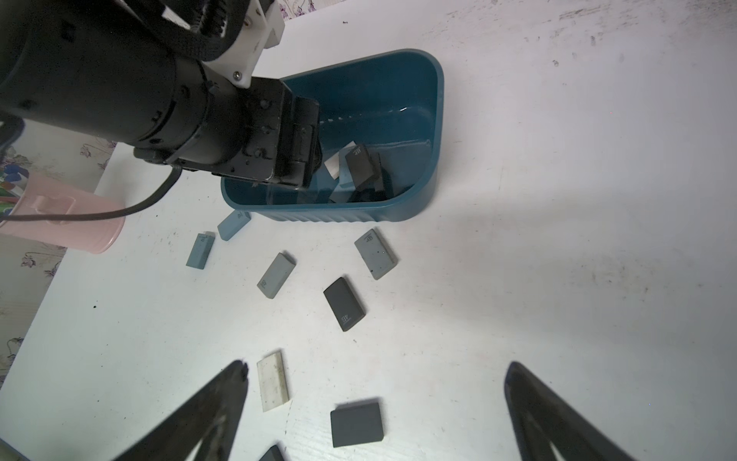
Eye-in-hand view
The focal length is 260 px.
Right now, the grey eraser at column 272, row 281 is 233 millimeters from the gripper tips.
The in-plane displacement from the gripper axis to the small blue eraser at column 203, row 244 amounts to 234 millimeters left and 89 millimeters down.
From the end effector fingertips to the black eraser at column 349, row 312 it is 163 millimeters.
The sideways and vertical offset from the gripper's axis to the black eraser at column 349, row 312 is 23 millimeters left and 95 millimeters down.
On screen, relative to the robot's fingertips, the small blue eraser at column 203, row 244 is higher.
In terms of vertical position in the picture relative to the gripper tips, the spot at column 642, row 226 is further up.
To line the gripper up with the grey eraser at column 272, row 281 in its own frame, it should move 115 millimeters left and 95 millimeters down.
